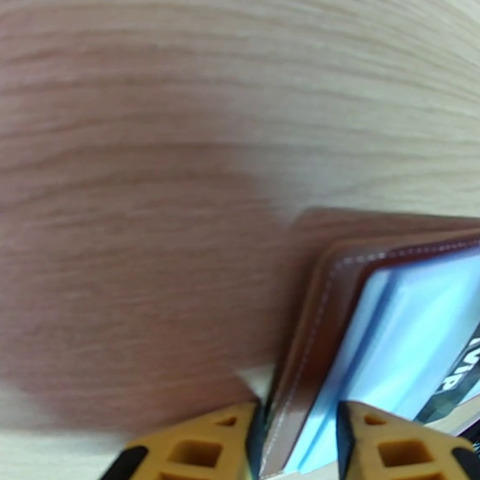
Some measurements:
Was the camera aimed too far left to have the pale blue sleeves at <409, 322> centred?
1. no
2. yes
2.
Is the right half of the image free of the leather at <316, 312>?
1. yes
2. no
2.
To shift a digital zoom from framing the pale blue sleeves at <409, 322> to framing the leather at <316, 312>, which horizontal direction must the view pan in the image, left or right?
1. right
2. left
2.
